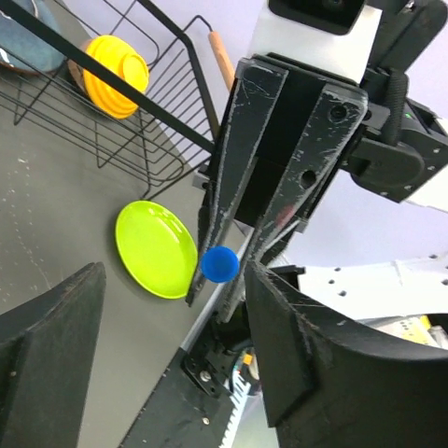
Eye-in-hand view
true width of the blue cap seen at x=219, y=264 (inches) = 0.6
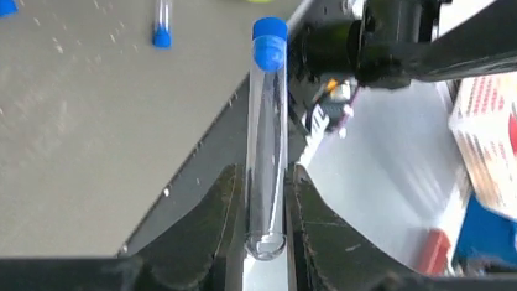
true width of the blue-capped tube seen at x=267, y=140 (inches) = 0.5
